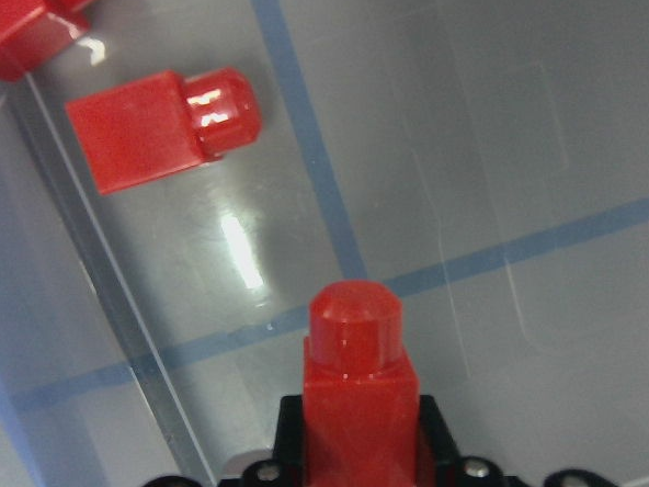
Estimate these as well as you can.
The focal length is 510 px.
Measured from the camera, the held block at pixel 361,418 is 0.132 m away.
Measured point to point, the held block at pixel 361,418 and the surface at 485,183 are 0.112 m apart.
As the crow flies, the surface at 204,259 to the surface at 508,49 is 0.142 m.
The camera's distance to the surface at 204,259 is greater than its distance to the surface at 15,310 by 0.037 m.
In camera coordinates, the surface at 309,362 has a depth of 0.142 m.
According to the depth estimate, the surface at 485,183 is 0.202 m from the camera.
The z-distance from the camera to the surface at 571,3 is 0.189 m.
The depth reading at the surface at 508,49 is 0.192 m.
